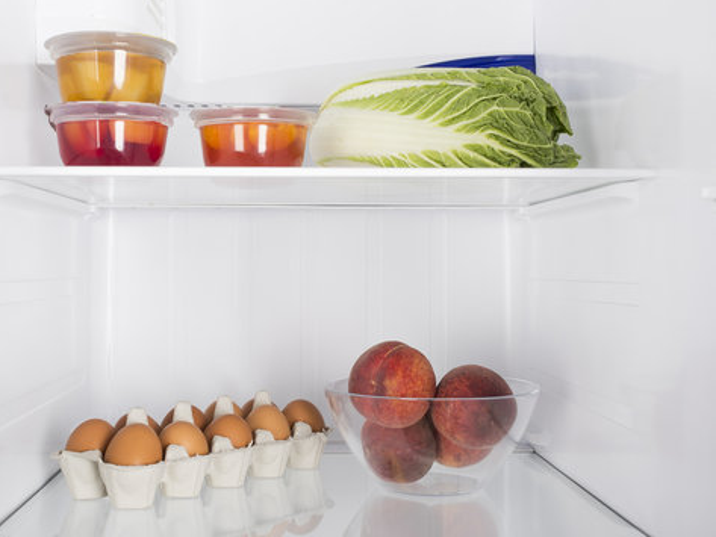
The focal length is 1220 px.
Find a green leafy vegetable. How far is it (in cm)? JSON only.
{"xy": [444, 121], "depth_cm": 106.2}
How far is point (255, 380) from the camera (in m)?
1.321
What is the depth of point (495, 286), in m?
1.343
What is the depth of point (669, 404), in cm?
98.3
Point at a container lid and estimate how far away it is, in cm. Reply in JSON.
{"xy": [109, 44], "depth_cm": 107.2}
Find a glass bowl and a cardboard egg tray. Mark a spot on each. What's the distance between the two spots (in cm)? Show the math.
Glass bowl: at (438, 442), depth ~ 108.5 cm
Cardboard egg tray: at (191, 469), depth ~ 109.8 cm
Gap in the image plane ~ 22.1 cm
Depth gap = 109.8 - 108.5 = 1.3 cm
Distance = sqrt(gap in the image plane**2 + depth gap**2) = sqrt(22.1**2 + 1.3**2) = 22.1 cm
